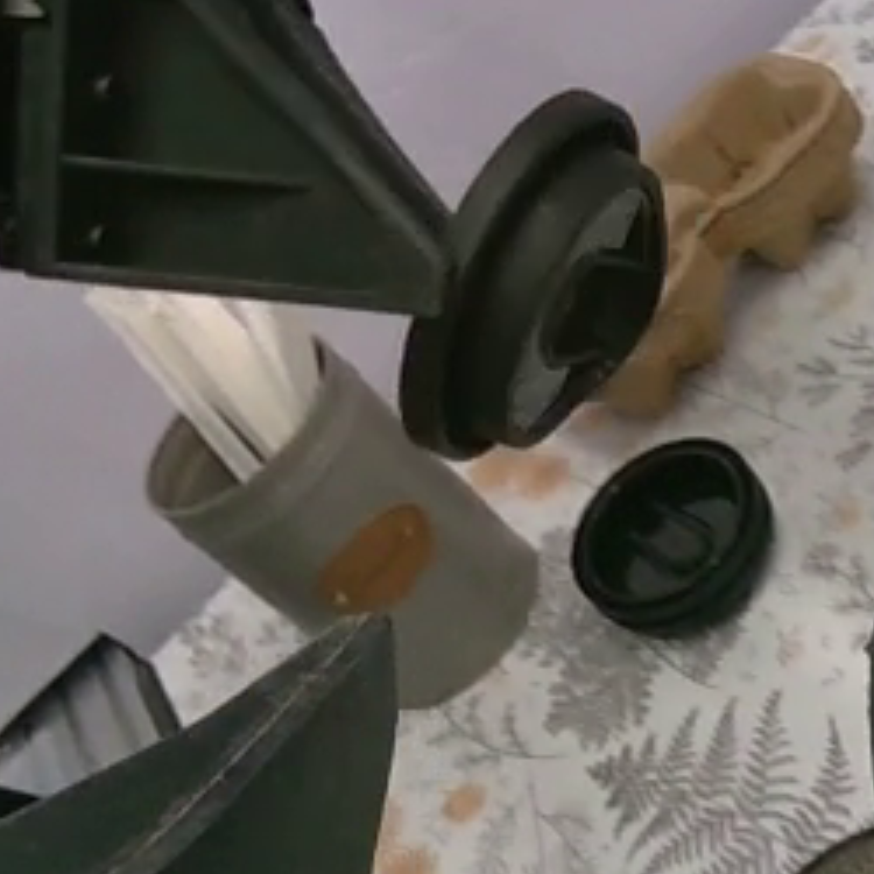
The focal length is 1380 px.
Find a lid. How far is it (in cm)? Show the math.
Pixel: (676, 536)
Edge pixels: (575, 538), (770, 538)
Span in the image = 770 - 575 = 195 px
Physical span ≈ 8.7 cm
Distance from the camera = focal length * physical span / span in the image = 1380 * 8.7 / 195 = 61.6 cm
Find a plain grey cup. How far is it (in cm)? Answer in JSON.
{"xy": [347, 526], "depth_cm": 58.0}
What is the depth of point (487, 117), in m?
0.846
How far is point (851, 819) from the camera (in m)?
0.488
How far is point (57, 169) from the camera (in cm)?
27.0
